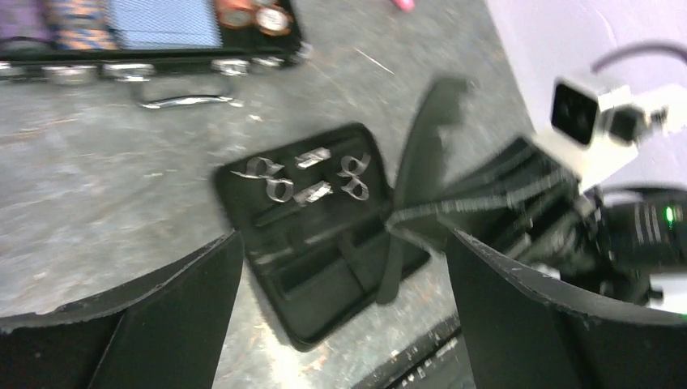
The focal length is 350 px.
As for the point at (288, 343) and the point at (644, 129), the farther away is the point at (288, 343).
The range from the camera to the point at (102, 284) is 30.1 cm.
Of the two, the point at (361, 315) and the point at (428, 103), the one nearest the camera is the point at (428, 103).
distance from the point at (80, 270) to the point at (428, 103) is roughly 31.2 cm
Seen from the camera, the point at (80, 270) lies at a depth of 29.5 cm.
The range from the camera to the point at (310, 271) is 39.3 cm.
